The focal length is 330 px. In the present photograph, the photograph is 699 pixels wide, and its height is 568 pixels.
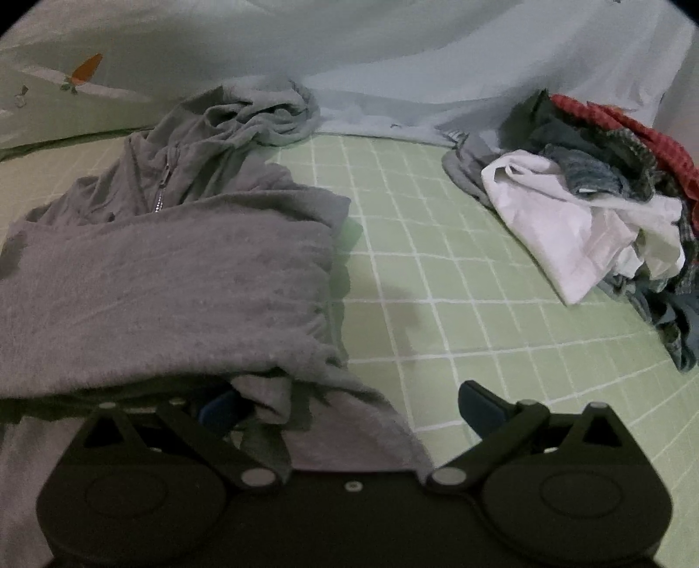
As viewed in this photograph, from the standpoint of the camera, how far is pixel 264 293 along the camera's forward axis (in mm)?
172

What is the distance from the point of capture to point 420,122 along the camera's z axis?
16.68 inches

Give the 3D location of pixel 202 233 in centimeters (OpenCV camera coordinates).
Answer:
(-10.7, -5.0, 20.4)

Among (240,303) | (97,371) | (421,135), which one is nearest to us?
(97,371)

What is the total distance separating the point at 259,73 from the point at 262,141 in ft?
0.352

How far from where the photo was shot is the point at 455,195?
1.176ft

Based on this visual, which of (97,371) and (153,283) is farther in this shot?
(153,283)

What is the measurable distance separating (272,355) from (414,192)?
0.876ft

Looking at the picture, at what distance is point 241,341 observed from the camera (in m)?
0.141

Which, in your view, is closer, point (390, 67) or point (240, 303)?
point (240, 303)

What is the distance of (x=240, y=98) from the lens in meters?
0.296

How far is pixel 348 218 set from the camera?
0.926ft

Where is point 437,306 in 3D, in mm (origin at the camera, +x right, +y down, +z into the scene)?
(60, 1, 241)

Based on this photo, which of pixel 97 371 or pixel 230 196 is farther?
pixel 230 196

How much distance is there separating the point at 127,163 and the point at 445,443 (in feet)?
1.109

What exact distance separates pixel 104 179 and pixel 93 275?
0.124 metres

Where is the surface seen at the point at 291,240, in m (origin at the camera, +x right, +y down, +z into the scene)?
(-0.042, -0.042, 0.205)

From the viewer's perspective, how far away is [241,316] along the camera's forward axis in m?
0.159

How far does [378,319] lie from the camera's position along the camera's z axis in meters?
0.222

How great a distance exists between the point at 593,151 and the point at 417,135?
0.253 m

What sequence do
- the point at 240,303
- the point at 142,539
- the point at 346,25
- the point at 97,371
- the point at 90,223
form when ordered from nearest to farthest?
the point at 142,539, the point at 97,371, the point at 240,303, the point at 90,223, the point at 346,25

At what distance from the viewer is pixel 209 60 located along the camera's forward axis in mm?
276

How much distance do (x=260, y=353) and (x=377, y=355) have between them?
88mm
